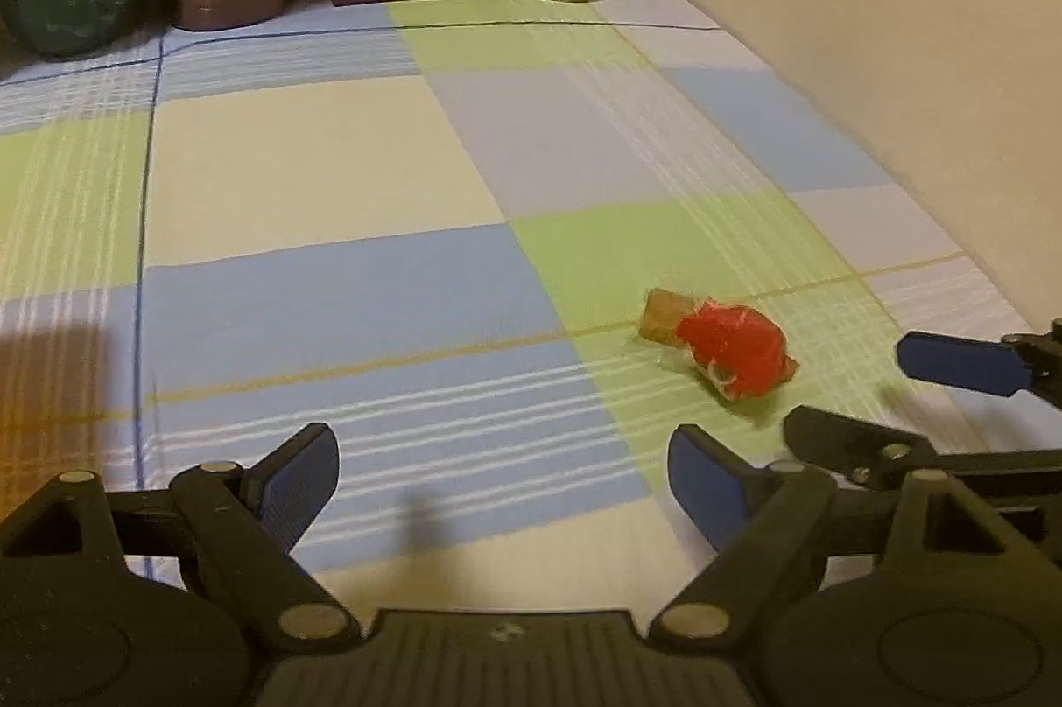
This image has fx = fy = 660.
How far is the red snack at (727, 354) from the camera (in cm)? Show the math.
Physical size ≈ 3.1 cm
Edges: (705, 374), (770, 320)
Apparent size = √((770 - 705)² + (374 - 320)²) = 85 px
Distance from the camera = focal length · physical size / apparent size = 660 · 3.1 / 85 = 24.1 cm
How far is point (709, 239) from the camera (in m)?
0.32
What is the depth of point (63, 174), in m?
0.30
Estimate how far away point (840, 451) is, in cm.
17.8
